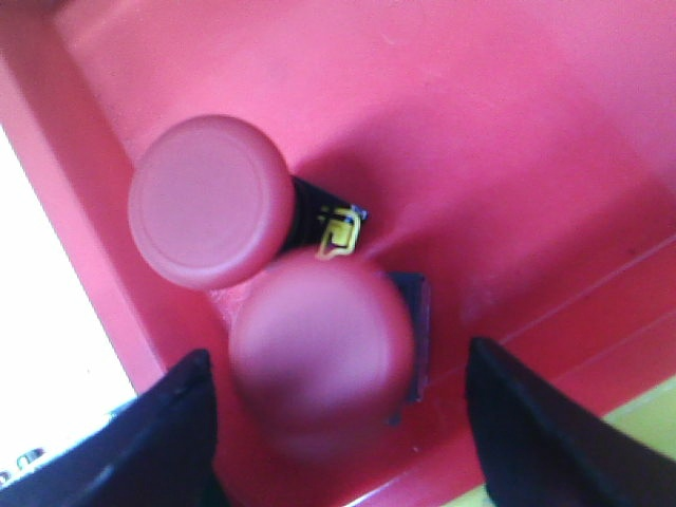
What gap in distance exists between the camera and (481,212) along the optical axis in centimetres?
17.2

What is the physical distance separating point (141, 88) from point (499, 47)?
137 mm

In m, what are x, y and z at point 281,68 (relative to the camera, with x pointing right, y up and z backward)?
(-0.020, 0.065, -0.195)

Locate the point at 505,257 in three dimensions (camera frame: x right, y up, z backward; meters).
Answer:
(0.055, -0.005, -0.169)

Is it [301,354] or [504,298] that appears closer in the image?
[301,354]

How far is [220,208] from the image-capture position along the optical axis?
112 mm

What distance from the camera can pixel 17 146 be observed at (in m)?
0.188

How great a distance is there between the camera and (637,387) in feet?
0.428

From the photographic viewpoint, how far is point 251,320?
0.359 ft

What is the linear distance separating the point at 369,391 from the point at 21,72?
180mm

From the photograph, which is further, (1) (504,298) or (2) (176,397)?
(1) (504,298)

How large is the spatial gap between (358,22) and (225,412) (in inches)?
5.60

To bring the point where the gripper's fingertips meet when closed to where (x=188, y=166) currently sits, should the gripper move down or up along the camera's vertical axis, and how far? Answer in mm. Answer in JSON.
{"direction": "up", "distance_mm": 48}

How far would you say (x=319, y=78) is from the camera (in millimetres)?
191

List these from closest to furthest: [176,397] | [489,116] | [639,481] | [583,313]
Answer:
1. [639,481]
2. [176,397]
3. [583,313]
4. [489,116]

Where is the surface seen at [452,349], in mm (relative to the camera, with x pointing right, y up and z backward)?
(38, -35, -170)

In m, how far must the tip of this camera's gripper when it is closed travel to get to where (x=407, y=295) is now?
0.038

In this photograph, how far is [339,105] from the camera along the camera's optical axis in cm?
18.8

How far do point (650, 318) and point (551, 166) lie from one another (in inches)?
2.23

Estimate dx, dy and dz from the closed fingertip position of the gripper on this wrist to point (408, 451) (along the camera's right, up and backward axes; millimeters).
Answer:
(18, -28, -32)

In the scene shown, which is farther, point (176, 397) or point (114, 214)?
point (114, 214)

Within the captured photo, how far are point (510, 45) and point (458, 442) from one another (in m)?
0.126

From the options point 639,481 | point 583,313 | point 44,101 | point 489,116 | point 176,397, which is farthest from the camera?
point 44,101

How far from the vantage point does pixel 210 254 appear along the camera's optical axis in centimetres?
11.2

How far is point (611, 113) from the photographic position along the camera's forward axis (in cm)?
16.4

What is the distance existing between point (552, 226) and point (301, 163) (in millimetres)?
88

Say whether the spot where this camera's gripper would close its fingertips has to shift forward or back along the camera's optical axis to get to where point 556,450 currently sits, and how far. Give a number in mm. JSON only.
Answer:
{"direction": "back", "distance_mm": 43}
